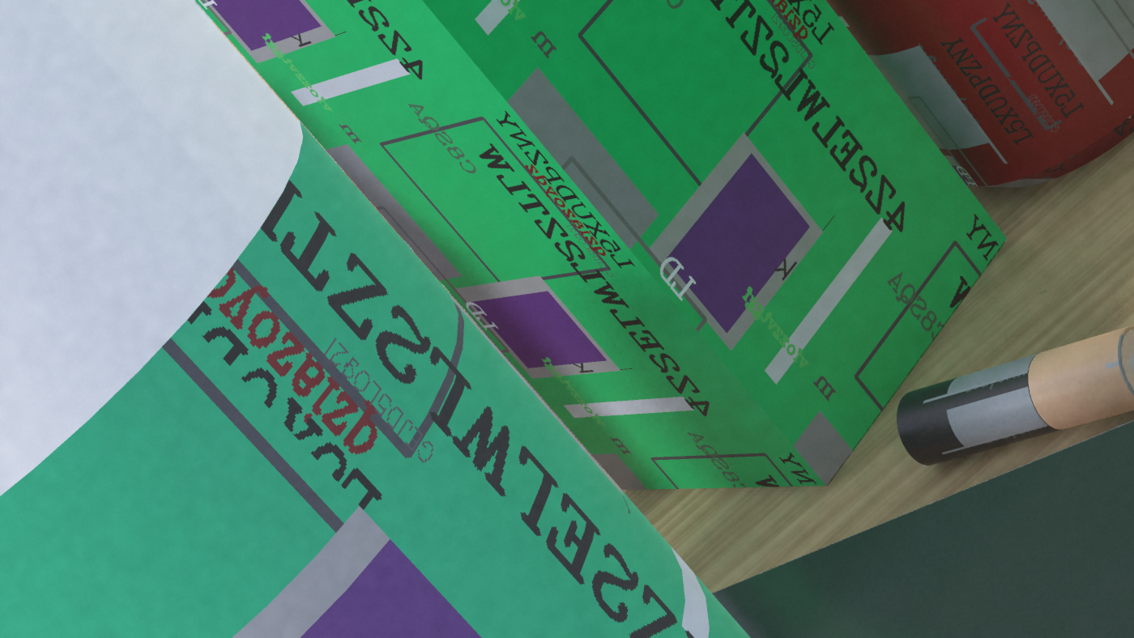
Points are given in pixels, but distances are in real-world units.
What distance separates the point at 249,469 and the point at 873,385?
0.799 feet

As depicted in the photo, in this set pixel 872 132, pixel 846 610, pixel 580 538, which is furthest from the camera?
pixel 872 132

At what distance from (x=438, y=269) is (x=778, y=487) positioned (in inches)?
3.31

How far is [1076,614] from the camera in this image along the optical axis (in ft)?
1.290

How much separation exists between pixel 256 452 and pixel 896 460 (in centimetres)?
22.9

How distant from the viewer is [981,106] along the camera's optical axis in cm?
52.0

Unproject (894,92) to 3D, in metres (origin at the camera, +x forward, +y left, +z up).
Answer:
(0.510, -0.066, 0.046)

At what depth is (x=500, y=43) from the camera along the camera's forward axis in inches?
18.08

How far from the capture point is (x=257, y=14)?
1.614 ft

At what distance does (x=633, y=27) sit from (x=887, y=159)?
6.5 cm

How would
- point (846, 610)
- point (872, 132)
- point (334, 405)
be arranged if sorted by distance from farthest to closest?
point (872, 132) → point (846, 610) → point (334, 405)

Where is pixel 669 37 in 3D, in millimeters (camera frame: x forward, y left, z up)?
(480, -19, 53)

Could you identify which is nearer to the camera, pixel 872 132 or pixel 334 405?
pixel 334 405

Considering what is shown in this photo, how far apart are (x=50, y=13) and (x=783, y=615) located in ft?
0.721

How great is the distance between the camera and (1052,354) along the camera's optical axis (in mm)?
447

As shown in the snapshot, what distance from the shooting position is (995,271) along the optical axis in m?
0.518

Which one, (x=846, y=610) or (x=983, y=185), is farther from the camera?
(x=983, y=185)

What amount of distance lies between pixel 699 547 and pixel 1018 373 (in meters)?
0.089

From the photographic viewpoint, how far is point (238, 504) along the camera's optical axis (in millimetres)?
278

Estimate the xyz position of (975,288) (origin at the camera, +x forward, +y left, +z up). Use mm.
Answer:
(518, -84, 6)

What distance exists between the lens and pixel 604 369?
51.5 centimetres

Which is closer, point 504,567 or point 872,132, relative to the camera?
point 504,567

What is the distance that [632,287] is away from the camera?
1.582 feet
